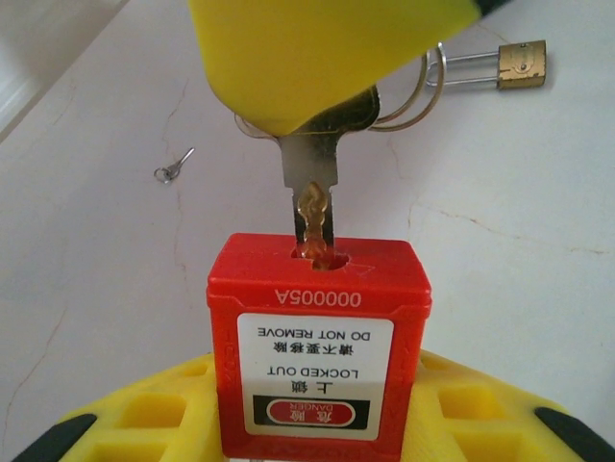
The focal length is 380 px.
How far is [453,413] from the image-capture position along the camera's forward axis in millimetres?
72

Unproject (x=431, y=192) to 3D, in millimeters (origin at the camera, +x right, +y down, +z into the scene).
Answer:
(73, -22, 222)

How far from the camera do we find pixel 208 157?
0.999 feet

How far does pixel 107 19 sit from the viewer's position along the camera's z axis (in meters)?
0.50

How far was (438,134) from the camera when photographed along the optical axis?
23.8 cm

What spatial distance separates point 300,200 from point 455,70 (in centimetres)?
23.5

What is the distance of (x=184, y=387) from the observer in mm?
73

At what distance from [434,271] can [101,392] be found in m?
0.22

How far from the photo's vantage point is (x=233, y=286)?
0.211 feet

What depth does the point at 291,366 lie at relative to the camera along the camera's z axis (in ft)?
0.23

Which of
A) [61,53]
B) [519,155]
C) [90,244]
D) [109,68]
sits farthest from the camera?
[61,53]

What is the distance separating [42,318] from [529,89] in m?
0.38

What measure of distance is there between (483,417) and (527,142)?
19.2 centimetres

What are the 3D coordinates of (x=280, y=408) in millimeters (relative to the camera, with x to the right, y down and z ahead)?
(-5, 34, 72)

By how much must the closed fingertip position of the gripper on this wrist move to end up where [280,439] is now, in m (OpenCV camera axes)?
(-0.007, 0.007, -0.019)

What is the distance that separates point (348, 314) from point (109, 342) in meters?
0.25

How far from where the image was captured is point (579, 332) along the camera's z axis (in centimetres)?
16.8

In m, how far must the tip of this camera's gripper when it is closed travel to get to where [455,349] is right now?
0.12

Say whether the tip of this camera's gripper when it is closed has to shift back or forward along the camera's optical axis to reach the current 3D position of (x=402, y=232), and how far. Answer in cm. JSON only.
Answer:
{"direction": "forward", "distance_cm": 12.5}

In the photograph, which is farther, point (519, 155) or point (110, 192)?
point (110, 192)

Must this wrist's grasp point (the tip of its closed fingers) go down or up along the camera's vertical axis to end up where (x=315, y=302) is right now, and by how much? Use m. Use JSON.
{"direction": "up", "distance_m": 0.023}

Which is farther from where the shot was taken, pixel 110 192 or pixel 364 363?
pixel 110 192

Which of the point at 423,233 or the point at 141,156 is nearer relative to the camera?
the point at 423,233

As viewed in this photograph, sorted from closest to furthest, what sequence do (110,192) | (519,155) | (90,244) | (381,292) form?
(381,292)
(519,155)
(90,244)
(110,192)

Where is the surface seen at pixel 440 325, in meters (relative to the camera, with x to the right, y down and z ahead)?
(0.067, 0.048, 0.189)

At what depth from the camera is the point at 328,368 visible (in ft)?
0.23

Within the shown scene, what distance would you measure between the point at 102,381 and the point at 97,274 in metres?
0.08
